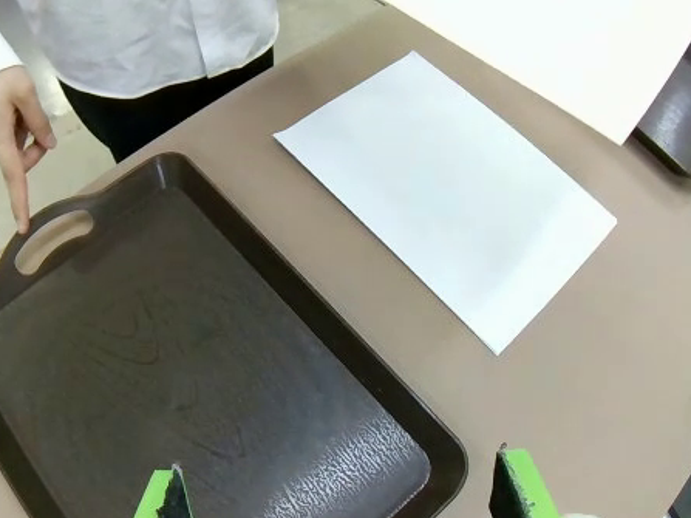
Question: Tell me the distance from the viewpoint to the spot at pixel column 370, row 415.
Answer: approximately 42.4 cm

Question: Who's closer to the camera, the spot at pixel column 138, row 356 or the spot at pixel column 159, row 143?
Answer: the spot at pixel column 138, row 356

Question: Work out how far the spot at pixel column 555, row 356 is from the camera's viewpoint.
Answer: approximately 46.5 cm

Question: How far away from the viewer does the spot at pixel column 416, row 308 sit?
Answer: approximately 47.3 cm

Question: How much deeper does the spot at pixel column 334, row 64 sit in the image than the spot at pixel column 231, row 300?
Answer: approximately 14.4 cm

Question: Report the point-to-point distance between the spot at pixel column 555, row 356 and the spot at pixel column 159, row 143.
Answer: approximately 42.8 cm

